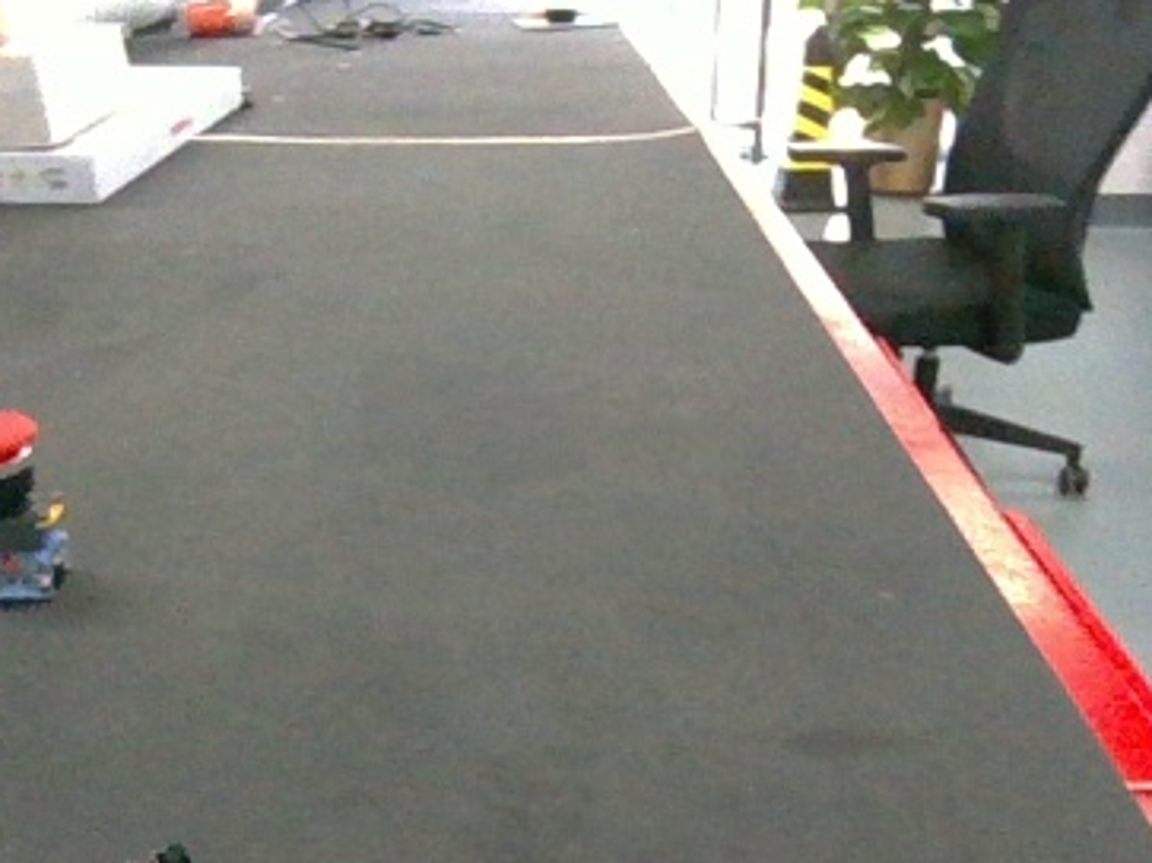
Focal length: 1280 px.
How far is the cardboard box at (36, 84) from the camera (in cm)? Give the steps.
Physical size ≈ 10.0 cm
Edges: (26, 37), (50, 145)
Size in the image = √((50 - 26)² + (145 - 37)²) = 111 px
Depth = focal length × physical size / size in the image = 1280 × 10.0 / 111 = 115.3 cm
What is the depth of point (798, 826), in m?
0.434
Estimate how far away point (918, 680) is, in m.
0.513
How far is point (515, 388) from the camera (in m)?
0.794
